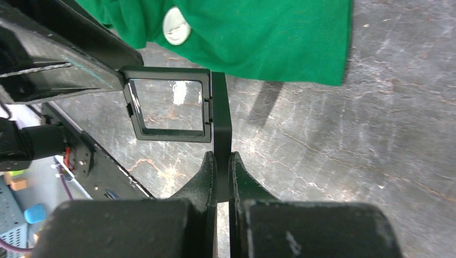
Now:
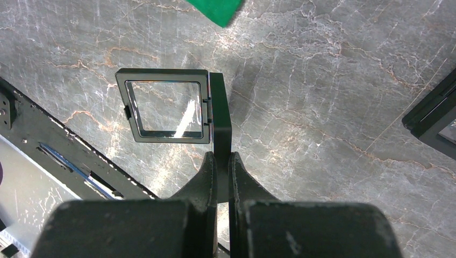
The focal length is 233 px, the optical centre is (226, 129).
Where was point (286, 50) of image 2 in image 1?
[335, 92]
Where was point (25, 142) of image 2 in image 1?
[96, 189]
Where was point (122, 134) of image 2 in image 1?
[178, 180]
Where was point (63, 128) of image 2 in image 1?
[128, 176]
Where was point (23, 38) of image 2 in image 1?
[109, 101]
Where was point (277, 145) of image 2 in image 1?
[333, 189]
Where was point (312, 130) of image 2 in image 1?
[372, 170]
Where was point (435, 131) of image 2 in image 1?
out of view
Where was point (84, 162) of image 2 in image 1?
hidden
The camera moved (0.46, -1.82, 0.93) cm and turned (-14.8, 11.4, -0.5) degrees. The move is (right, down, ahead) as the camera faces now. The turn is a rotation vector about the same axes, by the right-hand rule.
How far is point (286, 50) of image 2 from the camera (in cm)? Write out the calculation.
Match in image 1: (335, 92)
Lens distortion: small
Corrected for the turn = (335, 92) rotated by (14.8, -11.4, 0.5) degrees = (289, 32)
Shift in y = 32 - 50 = -18 px
Pixels from centre = 32 - 129 = -97 px
Depth = (focal length · move down - pixels from centre · move ahead) / shift = (233 · (-1.82) - (-97) · 0.93) / (-18) = (-424.06 - (-90.21)) / (-18) = -333.85 / (-18) = 18.5 cm
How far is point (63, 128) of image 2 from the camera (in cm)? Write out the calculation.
Match in image 1: (128, 176)
Lens distortion: small
Corrected for the turn = (128, 176) rotated by (14.8, -11.4, 0.5) degrees = (70, 116)
Shift in y = 116 - 128 = -12 px
Pixels from centre = 116 - 129 = -13 px
Depth = (focal length · move down - pixels from centre · move ahead) / shift = (233 · (-1.82) - (-13) · 0.93) / (-12) = (-424.06 - (-12.09)) / (-12) = -411.97 / (-12) = 34.3 cm
